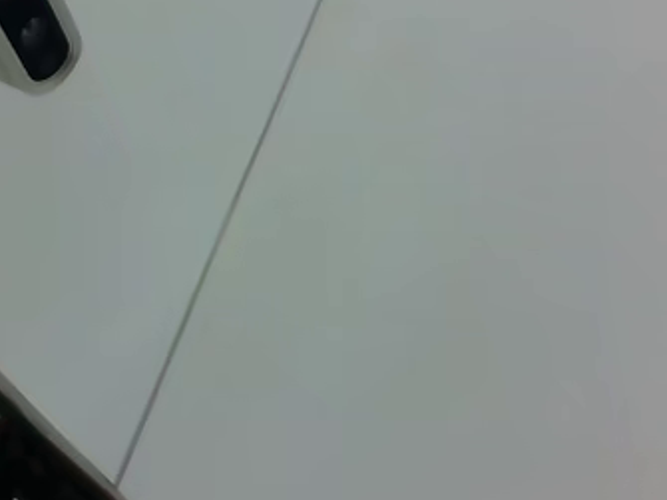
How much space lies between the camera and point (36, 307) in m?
0.61

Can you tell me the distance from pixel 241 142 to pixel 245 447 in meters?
0.15

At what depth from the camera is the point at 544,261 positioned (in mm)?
459

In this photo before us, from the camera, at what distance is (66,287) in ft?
1.98

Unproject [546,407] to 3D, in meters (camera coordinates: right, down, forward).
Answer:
(0.076, 0.056, 0.441)

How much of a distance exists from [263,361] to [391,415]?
7.0cm

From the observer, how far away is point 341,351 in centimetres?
49.5

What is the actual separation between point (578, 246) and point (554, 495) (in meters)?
0.09

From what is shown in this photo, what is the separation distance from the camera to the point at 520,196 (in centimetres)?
47.3

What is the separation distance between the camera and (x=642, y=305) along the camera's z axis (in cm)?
43.3

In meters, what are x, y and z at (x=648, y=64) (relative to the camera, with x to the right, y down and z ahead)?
(0.116, -0.069, 0.465)

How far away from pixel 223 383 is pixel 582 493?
0.17 metres

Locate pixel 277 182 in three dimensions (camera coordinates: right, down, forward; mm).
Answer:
(-25, -31, 545)

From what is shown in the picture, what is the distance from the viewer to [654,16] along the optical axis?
0.47 m

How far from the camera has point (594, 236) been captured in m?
0.45

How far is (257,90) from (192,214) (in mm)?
66

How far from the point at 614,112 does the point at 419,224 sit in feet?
0.28

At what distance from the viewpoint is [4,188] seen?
657mm
